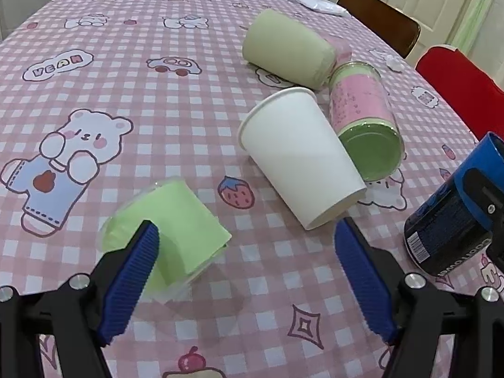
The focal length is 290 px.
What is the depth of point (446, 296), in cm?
6.3
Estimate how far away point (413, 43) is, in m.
0.722
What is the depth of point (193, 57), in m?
0.356
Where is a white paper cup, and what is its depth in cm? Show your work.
Location: (288, 134)
Edges: (269, 180), (335, 133)
Apparent size = √((335 - 269)² + (180 - 133)²) = 81 px
Physical size ≈ 5.7 cm
Depth = focal length · physical size / apparent size = 290 · 5.7 / 81 = 20.4 cm
